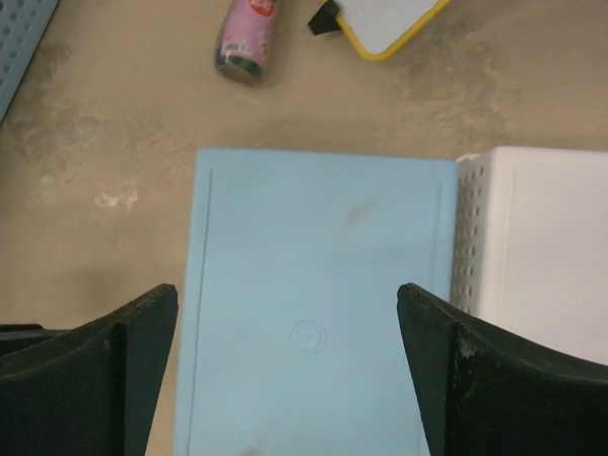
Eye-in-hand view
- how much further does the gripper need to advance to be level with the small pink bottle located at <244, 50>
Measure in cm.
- 25.7 cm
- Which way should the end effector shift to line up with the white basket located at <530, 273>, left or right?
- right
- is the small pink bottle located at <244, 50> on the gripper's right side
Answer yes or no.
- no
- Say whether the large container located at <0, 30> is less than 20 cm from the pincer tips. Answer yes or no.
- no
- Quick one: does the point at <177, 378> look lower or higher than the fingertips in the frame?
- lower
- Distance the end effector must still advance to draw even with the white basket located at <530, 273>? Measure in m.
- 0.072 m
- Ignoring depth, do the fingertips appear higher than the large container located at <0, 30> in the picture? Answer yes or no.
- no
